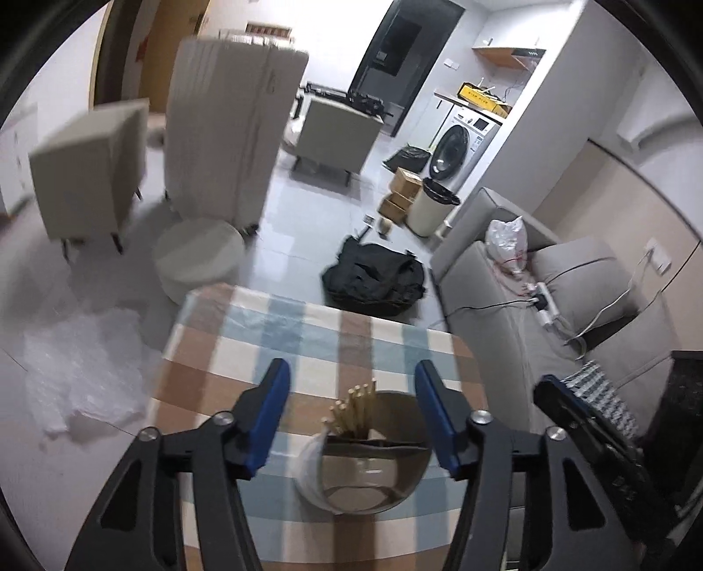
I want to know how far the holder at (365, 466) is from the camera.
Roughly 24.3 centimeters from the viewpoint.
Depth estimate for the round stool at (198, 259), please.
That's 64.7 centimeters.
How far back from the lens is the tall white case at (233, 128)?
Looks like 59.1 centimeters.
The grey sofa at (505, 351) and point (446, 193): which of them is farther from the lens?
Point (446, 193) is farther.
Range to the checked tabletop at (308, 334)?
The camera is 44.6 centimeters from the checked tabletop at (308, 334).
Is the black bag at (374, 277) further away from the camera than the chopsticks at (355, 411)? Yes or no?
Yes.
